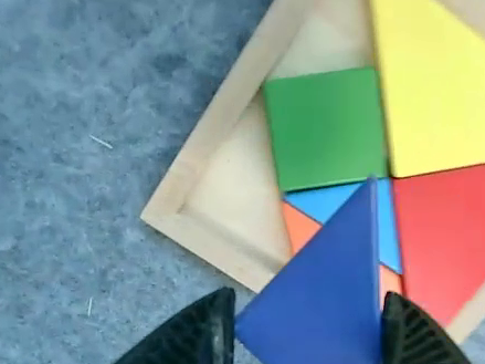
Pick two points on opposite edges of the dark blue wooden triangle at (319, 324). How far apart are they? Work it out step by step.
True size ≈ 3.3 cm
Opposite edges: (235, 326), (380, 324)
Size in pixels = √((380 − 235)² + (326 − 324)²) = 145 px
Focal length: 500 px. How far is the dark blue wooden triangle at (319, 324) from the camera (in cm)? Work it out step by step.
Depth = focal length × true size / size in pixels = 500 × 3.3 / 145 = 11.4 cm
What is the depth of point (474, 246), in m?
0.168
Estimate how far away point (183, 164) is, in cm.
16.3
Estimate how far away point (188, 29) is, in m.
0.159
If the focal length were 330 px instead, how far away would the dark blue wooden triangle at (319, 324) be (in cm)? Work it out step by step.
Depth = focal length × true size / size in pixels = 330 × 3.3 / 145 = 7.5 cm
